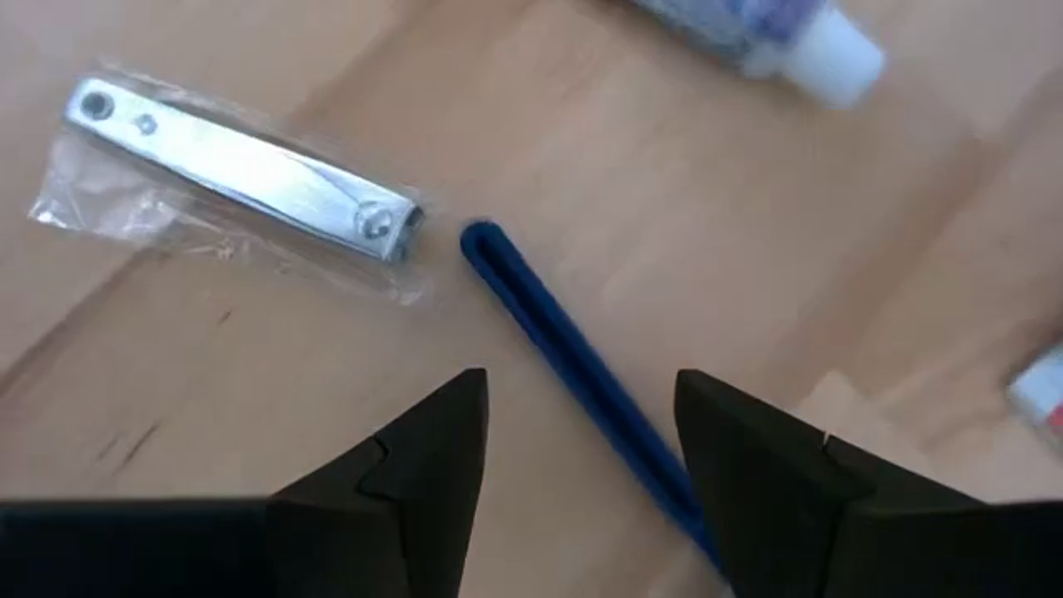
Operator: How far from the camera would you say the blue razor @ x=572, y=382 is, in cm?
Robot: 12.3 cm
Operator: What is the real-world size of the blue razor @ x=572, y=382 at its longest, in cm?
Robot: 8.2 cm
Operator: From this photo, how wide is the blue razor @ x=572, y=382, in cm?
Robot: 1.0 cm
Operator: depth of the silvery packet @ x=241, y=171
Report lengths in cm.
Robot: 11.4 cm
